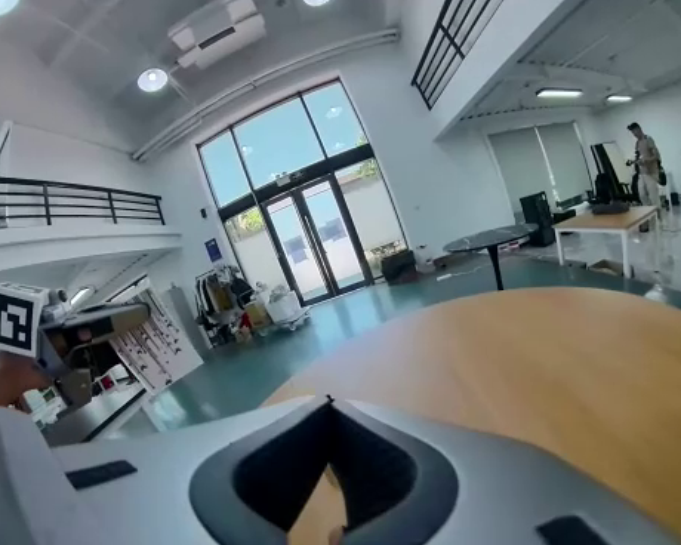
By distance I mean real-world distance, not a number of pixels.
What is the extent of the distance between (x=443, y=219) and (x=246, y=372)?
13.280ft

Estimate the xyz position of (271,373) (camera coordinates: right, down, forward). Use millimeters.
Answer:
(-773, 1130, 2287)

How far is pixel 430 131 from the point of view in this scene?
12.071ft

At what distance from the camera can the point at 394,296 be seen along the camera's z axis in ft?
10.83

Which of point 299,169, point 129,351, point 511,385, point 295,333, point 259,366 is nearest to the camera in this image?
point 129,351

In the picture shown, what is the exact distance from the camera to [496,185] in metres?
3.77

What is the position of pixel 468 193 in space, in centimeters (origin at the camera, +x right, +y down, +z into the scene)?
(238.8, -151.3, 380.9)

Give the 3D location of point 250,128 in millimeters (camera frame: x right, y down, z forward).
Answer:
(-1807, -3001, 4042)

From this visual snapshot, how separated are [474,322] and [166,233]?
5.10 meters

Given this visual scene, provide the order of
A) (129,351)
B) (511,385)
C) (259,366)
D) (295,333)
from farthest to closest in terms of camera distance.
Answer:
(295,333) > (259,366) > (511,385) > (129,351)

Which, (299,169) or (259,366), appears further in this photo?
(299,169)

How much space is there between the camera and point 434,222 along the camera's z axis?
3.93 metres

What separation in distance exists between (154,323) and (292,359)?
2471 millimetres

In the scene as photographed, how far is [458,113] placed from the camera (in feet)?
8.85

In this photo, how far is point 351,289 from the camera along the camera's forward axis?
14.505 feet

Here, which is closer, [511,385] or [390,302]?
[511,385]

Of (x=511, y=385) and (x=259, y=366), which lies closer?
(x=511, y=385)

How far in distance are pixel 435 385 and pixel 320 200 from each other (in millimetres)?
4248

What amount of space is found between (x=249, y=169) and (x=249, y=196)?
0.55 m

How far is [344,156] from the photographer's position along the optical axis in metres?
4.05

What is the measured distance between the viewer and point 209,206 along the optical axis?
4.07 metres

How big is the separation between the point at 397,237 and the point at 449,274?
1.31 m

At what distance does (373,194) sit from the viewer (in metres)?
4.17
